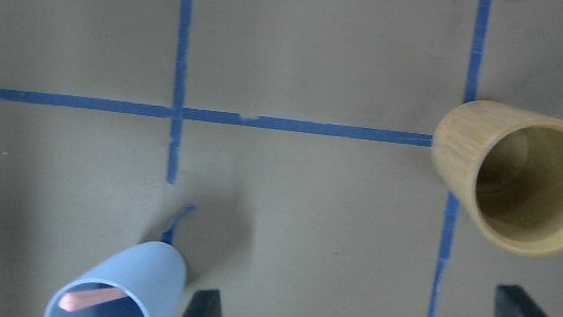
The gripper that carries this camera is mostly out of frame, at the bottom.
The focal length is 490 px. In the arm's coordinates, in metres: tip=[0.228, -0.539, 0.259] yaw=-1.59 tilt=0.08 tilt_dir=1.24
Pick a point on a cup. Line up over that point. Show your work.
Cup: pixel (529, 174)
Spot straight below the gripper: (356, 171)
Offset right in the picture ~ 0.133 m
Offset up in the picture ~ 0.002 m
Picture right, in the arm's axes = (cos(yaw), sin(yaw)) = (cos(-1.59), sin(-1.59)) = (-0.019, -1.000)
Picture up, in the arm's axes = (-sin(yaw), cos(yaw)) = (1.000, -0.019)
Move = offset right * picture right + offset up * picture up = 0.133 * (-0.019, -1.000) + 0.002 * (1.000, -0.019) = (-0.001, -0.133) m
Target = tip + move = (0.228, -0.539) + (-0.001, -0.133) = (0.227, -0.672) m
Distance to move = sqrt((-0.001)**2 + (-0.133)**2) = 0.133 m
Lined up to begin with (within 0.02 m)? 0.133 >= 0.02, so no
